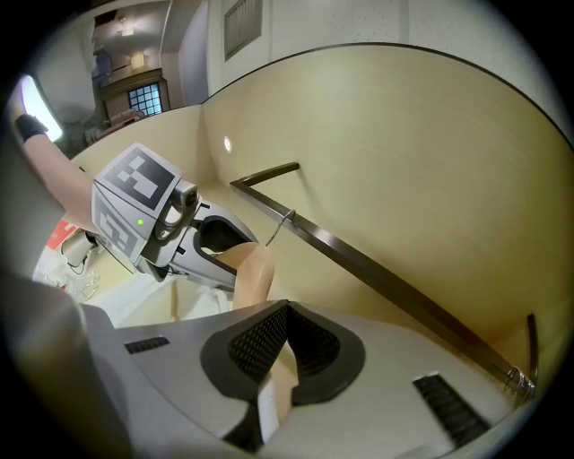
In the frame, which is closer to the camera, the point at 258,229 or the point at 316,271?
the point at 316,271

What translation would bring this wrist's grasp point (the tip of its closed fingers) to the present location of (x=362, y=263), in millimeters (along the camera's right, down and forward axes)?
(83, -20, 21)

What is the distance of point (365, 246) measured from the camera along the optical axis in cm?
32.6

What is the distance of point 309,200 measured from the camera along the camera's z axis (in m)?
0.399

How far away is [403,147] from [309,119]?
0.208 metres

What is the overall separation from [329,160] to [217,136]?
28.67 inches

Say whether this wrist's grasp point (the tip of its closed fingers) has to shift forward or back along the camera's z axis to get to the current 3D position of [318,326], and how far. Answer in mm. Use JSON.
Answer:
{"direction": "back", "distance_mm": 38}

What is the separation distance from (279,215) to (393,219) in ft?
0.779

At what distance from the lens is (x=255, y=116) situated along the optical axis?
368mm

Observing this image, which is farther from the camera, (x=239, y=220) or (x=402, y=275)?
(x=402, y=275)

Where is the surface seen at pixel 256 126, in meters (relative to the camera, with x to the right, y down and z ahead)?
(-0.113, -0.359, 0.394)

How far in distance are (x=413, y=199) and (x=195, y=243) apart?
1.125ft

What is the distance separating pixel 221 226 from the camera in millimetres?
174

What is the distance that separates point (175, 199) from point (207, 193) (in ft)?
2.710

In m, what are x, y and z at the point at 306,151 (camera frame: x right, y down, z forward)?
(0.045, -0.205, 0.317)

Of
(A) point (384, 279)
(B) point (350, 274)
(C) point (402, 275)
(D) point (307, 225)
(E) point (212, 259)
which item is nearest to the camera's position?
(A) point (384, 279)

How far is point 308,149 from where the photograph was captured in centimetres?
31.1

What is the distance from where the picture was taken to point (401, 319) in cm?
28.9

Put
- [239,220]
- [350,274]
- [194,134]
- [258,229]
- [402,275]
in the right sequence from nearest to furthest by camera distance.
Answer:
[239,220] < [402,275] < [350,274] < [258,229] < [194,134]

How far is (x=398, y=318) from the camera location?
0.959 feet

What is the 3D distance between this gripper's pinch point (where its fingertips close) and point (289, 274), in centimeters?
32.4

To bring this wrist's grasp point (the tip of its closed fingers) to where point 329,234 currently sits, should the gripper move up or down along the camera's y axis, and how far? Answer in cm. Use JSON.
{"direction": "up", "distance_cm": 4.9}

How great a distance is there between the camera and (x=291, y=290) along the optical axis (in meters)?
0.383

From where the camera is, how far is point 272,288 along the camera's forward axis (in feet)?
1.270

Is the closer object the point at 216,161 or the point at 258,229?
the point at 258,229

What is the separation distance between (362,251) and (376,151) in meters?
0.248

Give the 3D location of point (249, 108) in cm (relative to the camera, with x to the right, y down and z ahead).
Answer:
(-13.4, -42.3, 36.2)
